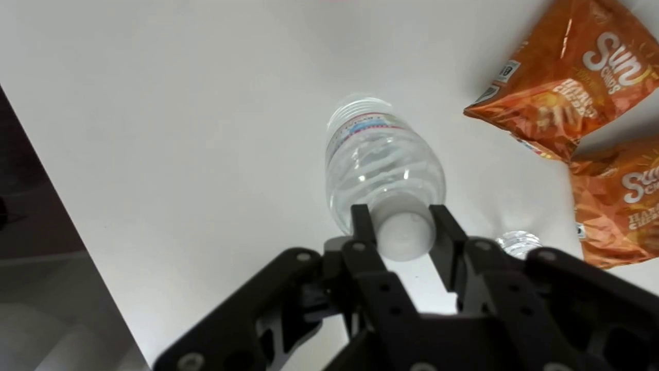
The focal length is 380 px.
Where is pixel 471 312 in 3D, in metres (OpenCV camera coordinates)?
(0.043, 0.038, 0.117)

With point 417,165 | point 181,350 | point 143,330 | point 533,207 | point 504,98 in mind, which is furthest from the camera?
point 143,330

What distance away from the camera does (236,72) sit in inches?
15.21

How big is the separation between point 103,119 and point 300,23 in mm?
242

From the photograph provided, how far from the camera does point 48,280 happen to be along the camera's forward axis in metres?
1.351

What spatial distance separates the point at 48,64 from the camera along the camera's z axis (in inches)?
15.36

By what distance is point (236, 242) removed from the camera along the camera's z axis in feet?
1.593

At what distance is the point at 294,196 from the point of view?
451 millimetres

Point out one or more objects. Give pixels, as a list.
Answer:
- clear bottle (519, 241)

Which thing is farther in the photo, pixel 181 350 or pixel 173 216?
pixel 173 216

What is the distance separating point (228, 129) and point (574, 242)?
0.436m

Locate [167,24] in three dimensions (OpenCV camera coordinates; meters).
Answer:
(-0.161, -0.158, 0.368)

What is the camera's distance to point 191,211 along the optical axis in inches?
18.36

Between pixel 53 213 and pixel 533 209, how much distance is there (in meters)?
1.617

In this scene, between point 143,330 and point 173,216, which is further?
point 143,330

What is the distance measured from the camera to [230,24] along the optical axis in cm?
36.6

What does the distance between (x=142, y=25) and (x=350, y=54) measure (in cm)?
20.4

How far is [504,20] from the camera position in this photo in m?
0.356
